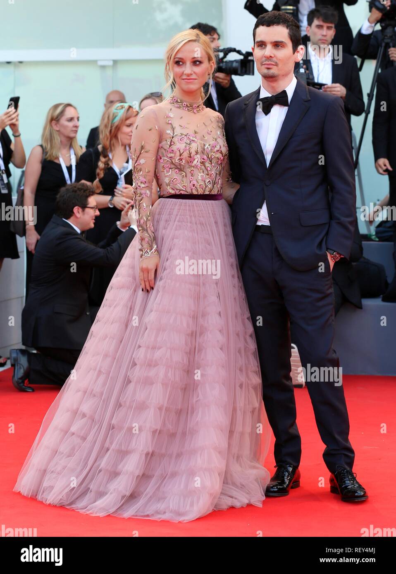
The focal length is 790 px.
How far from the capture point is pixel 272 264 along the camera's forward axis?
2.81 metres

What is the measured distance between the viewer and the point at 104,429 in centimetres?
282

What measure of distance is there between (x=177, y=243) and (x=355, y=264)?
117 inches

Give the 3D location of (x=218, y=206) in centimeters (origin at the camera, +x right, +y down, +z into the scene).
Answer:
(8, -30, 295)

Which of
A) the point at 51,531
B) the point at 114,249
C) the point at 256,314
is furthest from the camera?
the point at 114,249

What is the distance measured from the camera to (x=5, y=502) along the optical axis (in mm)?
2791

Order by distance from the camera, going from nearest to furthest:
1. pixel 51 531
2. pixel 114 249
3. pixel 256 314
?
1. pixel 51 531
2. pixel 256 314
3. pixel 114 249

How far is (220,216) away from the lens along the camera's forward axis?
294cm

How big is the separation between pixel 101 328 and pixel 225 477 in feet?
2.35

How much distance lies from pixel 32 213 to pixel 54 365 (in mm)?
1189

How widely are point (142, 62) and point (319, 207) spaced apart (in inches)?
219

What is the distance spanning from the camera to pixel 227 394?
2.79 meters

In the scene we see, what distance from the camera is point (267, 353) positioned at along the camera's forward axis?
2.91 m

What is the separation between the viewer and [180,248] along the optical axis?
287 cm

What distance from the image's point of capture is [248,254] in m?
2.88

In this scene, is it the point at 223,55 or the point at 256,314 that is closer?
the point at 256,314

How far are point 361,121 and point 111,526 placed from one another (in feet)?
17.8

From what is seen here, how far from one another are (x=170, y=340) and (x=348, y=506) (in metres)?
0.85

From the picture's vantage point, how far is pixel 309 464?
330cm

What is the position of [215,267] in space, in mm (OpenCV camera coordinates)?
(66, -70, 2881)

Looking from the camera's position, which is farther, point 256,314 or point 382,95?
point 382,95

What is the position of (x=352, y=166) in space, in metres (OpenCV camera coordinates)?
(0.55, -0.43, 2.78)
